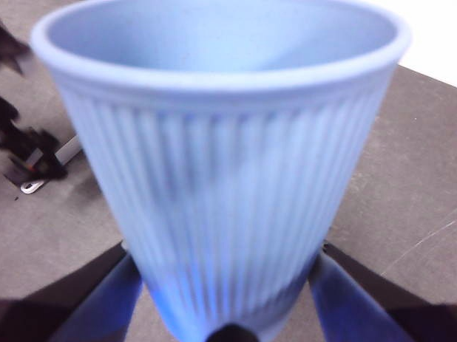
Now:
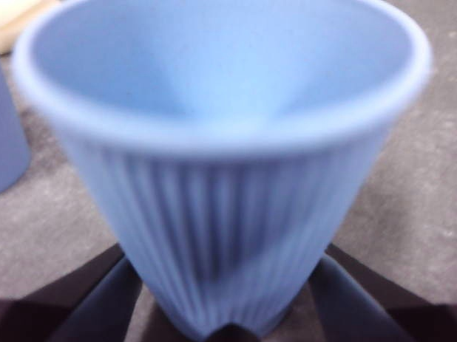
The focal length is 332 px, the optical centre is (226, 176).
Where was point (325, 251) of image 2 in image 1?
on the gripper
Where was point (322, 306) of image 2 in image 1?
on the gripper
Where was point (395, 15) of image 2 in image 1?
moved
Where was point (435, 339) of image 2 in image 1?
on the gripper
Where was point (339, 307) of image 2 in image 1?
on the gripper
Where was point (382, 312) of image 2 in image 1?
on the gripper
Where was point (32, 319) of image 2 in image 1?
on the gripper
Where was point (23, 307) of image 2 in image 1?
on the gripper
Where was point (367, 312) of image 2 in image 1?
on the gripper
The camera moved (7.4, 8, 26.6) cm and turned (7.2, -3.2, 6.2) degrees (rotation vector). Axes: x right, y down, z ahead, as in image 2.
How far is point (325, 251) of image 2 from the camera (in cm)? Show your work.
Match in image 1: it moves with the camera, so can't triangulate
Depth by eye ≈ 11.4 cm
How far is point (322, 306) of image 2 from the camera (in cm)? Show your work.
Match in image 1: it moves with the camera, so can't triangulate
Depth by eye ≈ 11.3 cm
